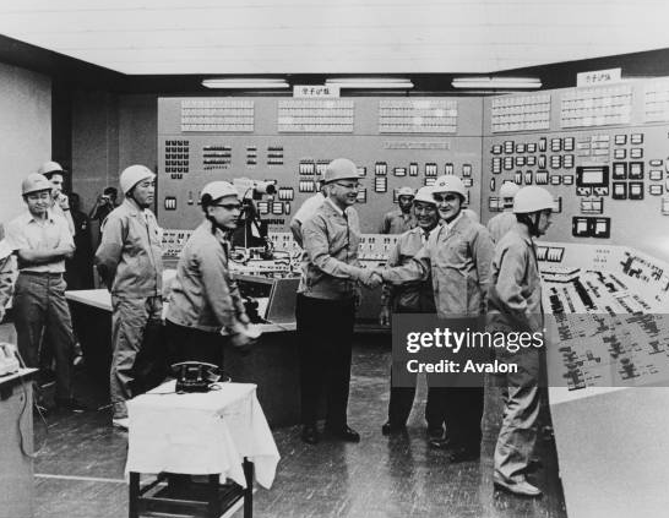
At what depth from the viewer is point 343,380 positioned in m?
4.78

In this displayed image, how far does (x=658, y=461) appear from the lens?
2644 millimetres

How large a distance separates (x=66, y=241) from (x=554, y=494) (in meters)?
3.46

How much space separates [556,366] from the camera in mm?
3790

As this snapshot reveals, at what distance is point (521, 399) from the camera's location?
12.3 feet

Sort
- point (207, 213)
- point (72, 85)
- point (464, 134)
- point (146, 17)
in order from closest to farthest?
point (207, 213) → point (146, 17) → point (464, 134) → point (72, 85)

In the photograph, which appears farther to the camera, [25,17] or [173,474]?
[25,17]

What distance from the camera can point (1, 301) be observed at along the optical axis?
4767 millimetres

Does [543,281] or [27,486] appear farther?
[543,281]

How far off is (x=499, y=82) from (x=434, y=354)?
5545mm

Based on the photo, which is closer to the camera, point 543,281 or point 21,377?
point 21,377

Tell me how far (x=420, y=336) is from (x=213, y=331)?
1.41 metres

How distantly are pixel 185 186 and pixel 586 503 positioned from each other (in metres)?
6.41

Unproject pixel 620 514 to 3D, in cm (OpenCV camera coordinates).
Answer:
(93, 84, 266)

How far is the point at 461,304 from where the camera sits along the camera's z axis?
438 centimetres

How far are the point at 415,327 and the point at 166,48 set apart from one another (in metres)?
4.96

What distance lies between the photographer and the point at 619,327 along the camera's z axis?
3755 mm

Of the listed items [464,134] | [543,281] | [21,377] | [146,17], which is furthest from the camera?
[464,134]

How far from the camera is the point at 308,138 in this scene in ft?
27.4

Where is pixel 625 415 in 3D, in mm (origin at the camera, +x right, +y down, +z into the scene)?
(1031, 556, 2884)

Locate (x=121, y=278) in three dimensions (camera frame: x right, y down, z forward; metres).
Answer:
(-1.25, 0.12, 4.76)

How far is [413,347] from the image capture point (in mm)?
5167

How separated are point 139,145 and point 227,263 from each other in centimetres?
837
